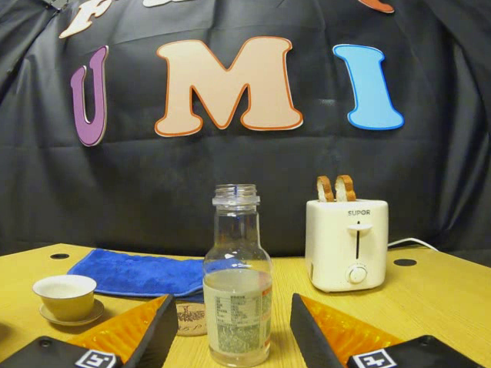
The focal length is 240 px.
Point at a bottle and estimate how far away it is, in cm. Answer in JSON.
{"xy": [236, 260], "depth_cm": 18.9}
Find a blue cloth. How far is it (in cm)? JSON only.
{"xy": [131, 276], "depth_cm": 39.1}
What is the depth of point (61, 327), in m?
0.21
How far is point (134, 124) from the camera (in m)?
0.59
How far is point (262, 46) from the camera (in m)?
0.55
